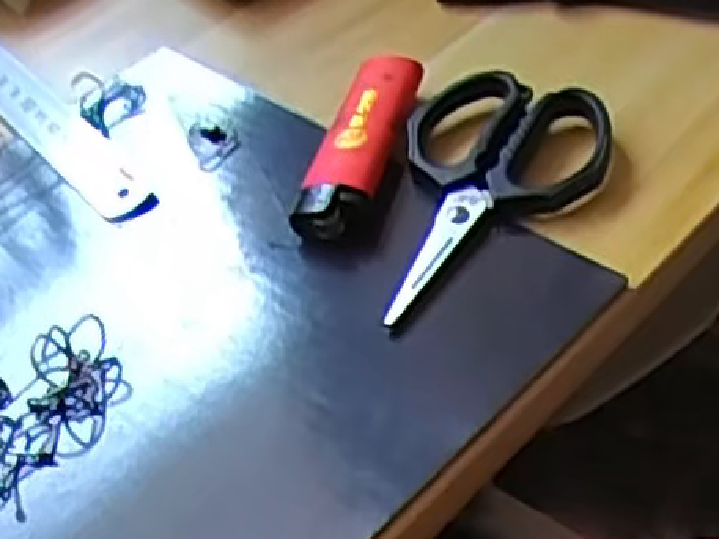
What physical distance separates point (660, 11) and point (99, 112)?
0.639 ft

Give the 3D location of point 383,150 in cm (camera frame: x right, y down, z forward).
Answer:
(0.7, -3.5, 32.4)

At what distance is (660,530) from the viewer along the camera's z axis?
1.135 metres

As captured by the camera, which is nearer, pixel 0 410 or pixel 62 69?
pixel 0 410

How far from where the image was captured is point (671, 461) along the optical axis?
117.5 centimetres

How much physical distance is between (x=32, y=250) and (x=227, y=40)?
0.383 ft

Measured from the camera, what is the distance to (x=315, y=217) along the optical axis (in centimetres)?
30.9

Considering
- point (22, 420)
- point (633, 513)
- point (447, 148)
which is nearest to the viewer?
point (22, 420)

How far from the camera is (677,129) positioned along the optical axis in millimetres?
331

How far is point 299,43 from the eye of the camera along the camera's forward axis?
40.1cm

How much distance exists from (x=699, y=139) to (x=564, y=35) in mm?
69

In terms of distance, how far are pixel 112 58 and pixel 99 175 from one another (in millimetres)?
66

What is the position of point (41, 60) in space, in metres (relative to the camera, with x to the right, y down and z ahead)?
(-0.115, -0.076, 0.404)

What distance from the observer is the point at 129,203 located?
0.341m

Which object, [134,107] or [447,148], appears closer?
[447,148]

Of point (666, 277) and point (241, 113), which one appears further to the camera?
point (241, 113)

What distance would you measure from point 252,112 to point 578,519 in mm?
853

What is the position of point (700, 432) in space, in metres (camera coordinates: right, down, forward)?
(0.382, 0.183, 1.202)

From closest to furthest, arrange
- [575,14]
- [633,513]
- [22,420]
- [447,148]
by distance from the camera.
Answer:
[22,420]
[447,148]
[575,14]
[633,513]

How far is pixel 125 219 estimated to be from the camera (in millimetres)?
337

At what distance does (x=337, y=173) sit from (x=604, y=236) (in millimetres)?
80

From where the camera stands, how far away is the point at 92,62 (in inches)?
15.61

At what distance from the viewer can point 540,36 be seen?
1.236ft
